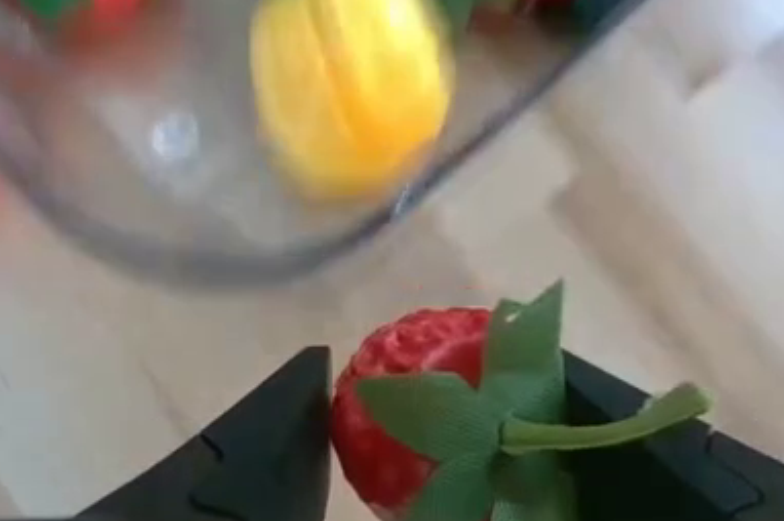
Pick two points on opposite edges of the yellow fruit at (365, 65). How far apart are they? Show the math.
True span ~ 4.5 cm
Edge pixels: (254, 84), (450, 51)
Span in the image = sqrt((450 - 254)**2 + (84 - 51)**2) = 199 px
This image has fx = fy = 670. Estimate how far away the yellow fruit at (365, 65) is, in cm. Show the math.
Depth = focal length * true span / span in the image = 670 * 4.5 / 199 = 15.2 cm
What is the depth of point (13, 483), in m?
0.17
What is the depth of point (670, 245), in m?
0.19
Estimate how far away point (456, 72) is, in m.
0.19
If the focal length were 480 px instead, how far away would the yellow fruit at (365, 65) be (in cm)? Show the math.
Depth = focal length * true span / span in the image = 480 * 4.5 / 199 = 10.9 cm
